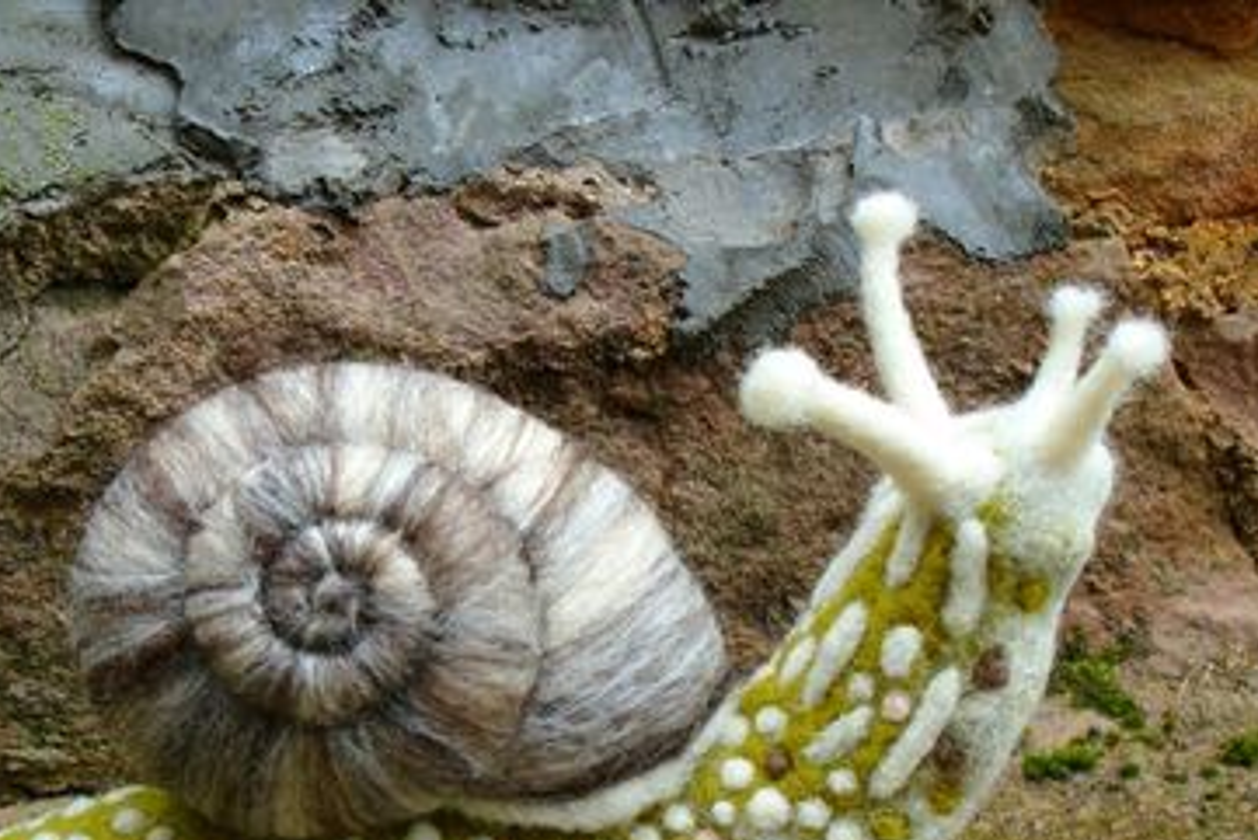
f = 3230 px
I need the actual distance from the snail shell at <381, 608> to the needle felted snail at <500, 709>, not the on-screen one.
Roughly 0.025 m.
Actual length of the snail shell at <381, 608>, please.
Roughly 0.103 m.
